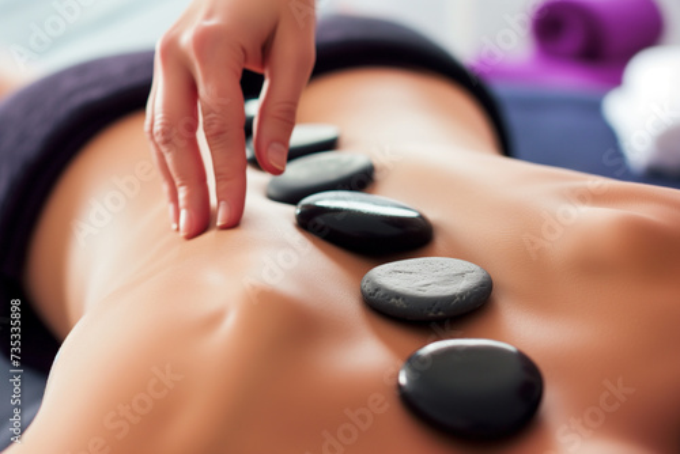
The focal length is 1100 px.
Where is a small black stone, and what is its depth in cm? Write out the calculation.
Position in the image: (472, 388)
Endpoints: (399, 378), (541, 396)
Apparent size = √((541 − 399)² + (396 − 378)²) = 143 px
Physical size ≈ 6.2 cm
Distance = focal length × physical size / apparent size = 1100 × 6.2 / 143 = 47.7 cm
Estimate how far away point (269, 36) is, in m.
0.643
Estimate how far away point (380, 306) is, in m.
0.533
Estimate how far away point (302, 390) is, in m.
0.497
